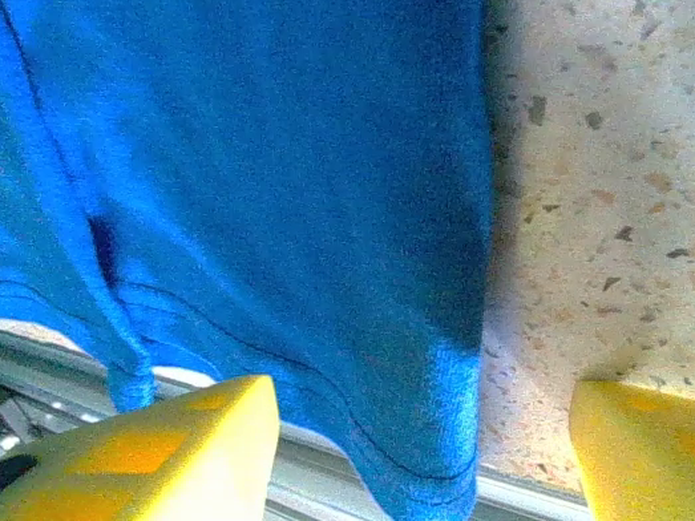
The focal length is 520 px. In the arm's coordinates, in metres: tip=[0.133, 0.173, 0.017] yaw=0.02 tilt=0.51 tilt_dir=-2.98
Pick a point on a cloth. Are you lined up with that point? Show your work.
Cloth: pixel (242, 178)
Spot straight below the gripper: (424, 400)
Gap right in the picture ≈ -0.038 m
Gap up in the picture ≈ 0.034 m
Picture right, in the arm's axes = (cos(yaw), sin(yaw)) = (cos(0.02), sin(0.02)) = (1.000, 0.020)
Picture up, in the arm's axes = (-sin(yaw), cos(yaw)) = (-0.020, 1.000)
Move = gap right * picture right + gap up * picture up = -0.038 * (1.000, 0.020) + 0.034 * (-0.020, 1.000) = (-0.039, 0.033) m
Goal = tip + move = (0.133, 0.173) + (-0.039, 0.033) = (0.094, 0.206) m
Distance to move = sqrt((-0.039)^2 + 0.033^2) = 0.051 m
Lined up (within 0.02 m)? 0.051 >= 0.02, so no
